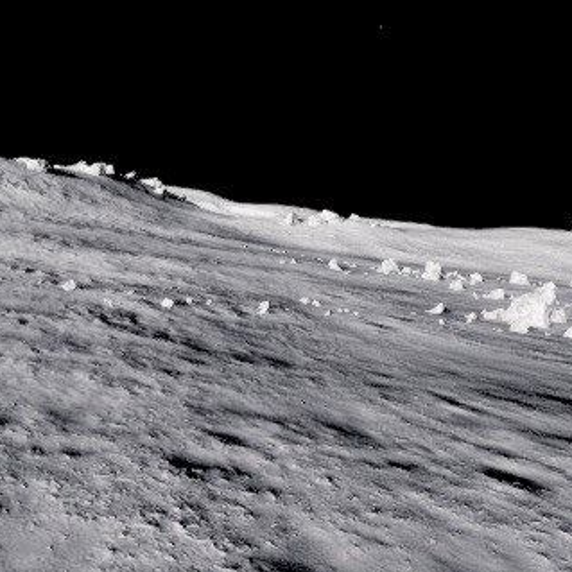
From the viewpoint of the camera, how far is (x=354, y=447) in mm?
8291

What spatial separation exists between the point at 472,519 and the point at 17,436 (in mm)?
5299

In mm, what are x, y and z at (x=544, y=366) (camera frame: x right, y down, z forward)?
(7067, 2141, 16735)

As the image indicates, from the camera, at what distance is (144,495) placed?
600 cm

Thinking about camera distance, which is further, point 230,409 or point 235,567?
point 230,409

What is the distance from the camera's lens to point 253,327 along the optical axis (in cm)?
1672

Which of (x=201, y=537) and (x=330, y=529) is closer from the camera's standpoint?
(x=201, y=537)

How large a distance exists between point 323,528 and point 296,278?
28.4 metres

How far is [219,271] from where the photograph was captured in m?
32.0

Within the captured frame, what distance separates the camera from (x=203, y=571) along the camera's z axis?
492cm

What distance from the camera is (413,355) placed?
15.6m

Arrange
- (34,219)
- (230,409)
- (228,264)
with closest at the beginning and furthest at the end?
(230,409)
(228,264)
(34,219)

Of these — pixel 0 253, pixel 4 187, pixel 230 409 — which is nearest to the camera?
pixel 230 409

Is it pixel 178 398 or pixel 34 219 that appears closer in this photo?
pixel 178 398

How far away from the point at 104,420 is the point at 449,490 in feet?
14.7

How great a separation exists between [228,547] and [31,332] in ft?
29.4

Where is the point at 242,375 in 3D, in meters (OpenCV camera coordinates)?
(-0.87, 1.69, 11.27)

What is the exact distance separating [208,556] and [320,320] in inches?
579

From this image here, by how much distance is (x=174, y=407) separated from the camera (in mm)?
8827

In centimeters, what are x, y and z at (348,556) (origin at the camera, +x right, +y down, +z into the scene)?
(54, 240, 549)

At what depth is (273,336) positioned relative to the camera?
51.7 ft

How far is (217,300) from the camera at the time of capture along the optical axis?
2125 cm

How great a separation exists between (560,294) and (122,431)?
134 ft
